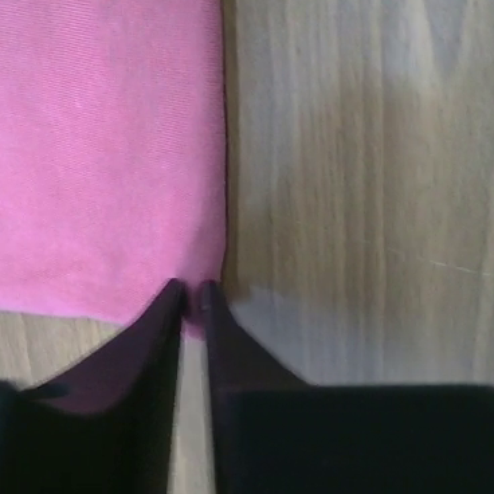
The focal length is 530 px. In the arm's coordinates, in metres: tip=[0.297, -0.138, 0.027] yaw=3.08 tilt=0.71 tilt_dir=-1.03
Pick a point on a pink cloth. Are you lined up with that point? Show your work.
Pink cloth: pixel (2, 118)
Going straight down, the gripper lands at: (201, 276)
Gap right in the picture ≈ -0.066 m
Gap up in the picture ≈ 0.044 m
Picture right, in the arm's axes = (cos(yaw), sin(yaw)) = (cos(3.08), sin(3.08)) = (-0.998, 0.062)
Picture up, in the arm's axes = (-sin(yaw), cos(yaw)) = (-0.062, -0.998)
Move = gap right × picture right + gap up × picture up = -0.066 × (-0.998, 0.062) + 0.044 × (-0.062, -0.998) = (0.063, -0.048) m
Goal = tip + move = (0.297, -0.138) + (0.063, -0.048) = (0.360, -0.186) m
Distance to move = √(0.063² + (-0.048)²) = 0.079 m
Lined up (within 0.02 m)? 0.079 ≥ 0.02, so no
